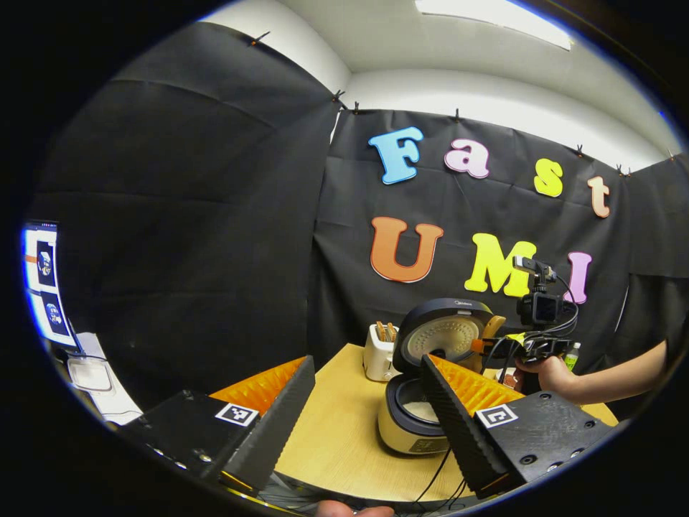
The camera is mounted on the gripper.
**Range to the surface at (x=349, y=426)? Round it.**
Close to 40 cm.

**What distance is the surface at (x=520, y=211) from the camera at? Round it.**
I'd estimate 81 cm.

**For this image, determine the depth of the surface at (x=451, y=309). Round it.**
Around 38 cm.

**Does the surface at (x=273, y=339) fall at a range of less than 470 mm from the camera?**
nope

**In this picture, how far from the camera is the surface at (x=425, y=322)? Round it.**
Looks like 40 cm.

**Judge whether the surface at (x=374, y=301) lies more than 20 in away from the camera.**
yep

